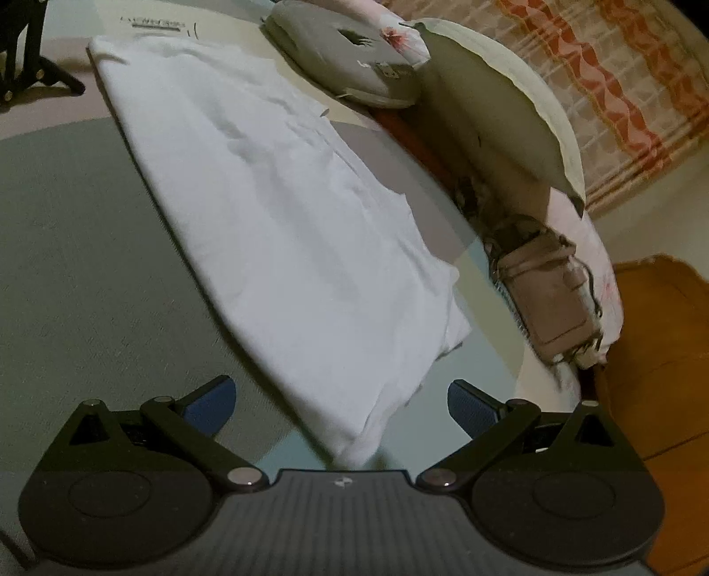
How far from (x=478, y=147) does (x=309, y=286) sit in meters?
0.565

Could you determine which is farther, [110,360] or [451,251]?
[451,251]

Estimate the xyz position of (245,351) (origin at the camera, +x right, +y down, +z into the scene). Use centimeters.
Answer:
(-4.9, 2.4, 16.1)

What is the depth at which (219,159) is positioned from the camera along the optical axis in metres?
0.205

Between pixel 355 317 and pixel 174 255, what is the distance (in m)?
0.117

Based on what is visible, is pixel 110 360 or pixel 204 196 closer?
pixel 110 360

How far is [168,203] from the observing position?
0.162 m

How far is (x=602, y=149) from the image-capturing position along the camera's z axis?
1.514 m

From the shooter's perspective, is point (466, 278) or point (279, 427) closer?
point (279, 427)

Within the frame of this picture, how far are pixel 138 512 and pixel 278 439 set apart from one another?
113mm

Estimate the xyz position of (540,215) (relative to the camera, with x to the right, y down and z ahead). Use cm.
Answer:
(40.0, -17.7, 56.6)

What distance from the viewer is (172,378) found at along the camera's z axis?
5.10 inches

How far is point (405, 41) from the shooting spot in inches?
22.39

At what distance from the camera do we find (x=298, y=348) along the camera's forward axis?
17.3 centimetres

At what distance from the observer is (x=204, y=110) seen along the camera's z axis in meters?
0.225

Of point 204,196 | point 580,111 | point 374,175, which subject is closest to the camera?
point 204,196

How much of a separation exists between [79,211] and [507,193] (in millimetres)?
680

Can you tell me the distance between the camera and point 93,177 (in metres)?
0.140

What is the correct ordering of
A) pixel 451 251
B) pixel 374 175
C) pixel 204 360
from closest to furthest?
pixel 204 360 → pixel 374 175 → pixel 451 251

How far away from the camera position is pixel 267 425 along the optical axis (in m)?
0.148

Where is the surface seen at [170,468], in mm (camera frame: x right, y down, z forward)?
(-35, 34, 54)

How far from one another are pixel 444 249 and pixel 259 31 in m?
0.514

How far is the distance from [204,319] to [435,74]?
0.683 meters
